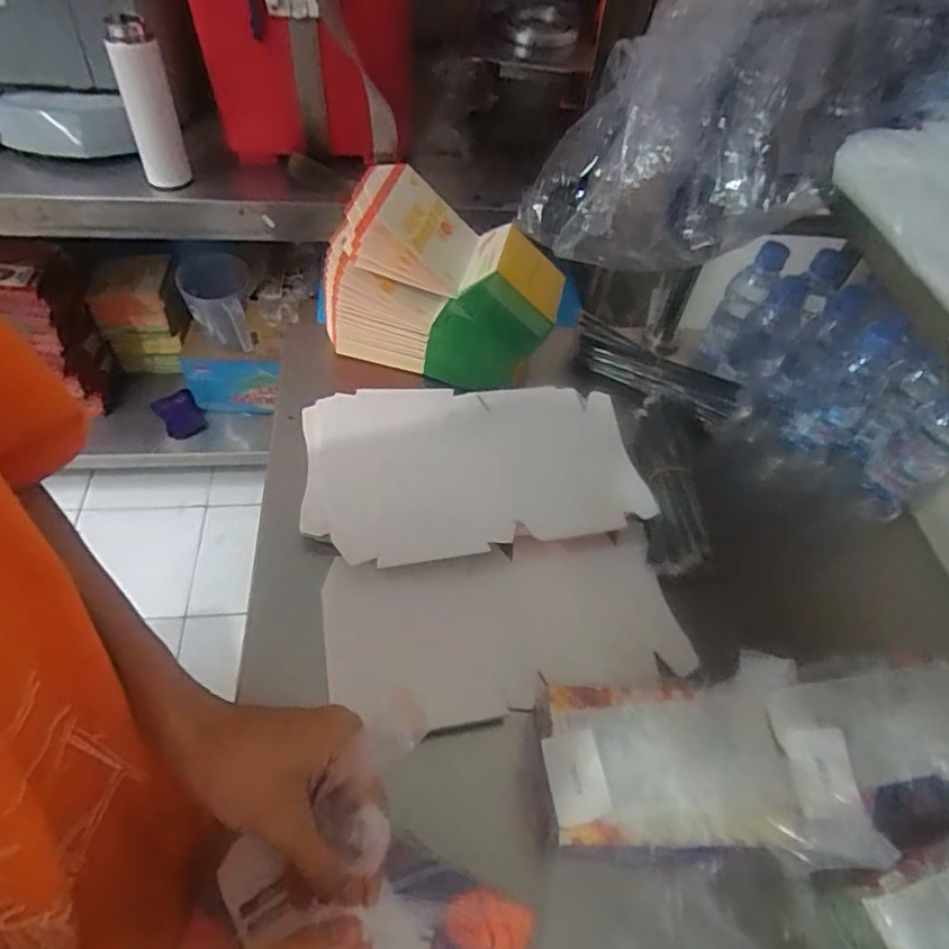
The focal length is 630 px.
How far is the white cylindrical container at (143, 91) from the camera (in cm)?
92.5
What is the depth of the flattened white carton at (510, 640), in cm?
59.2
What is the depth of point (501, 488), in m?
0.663
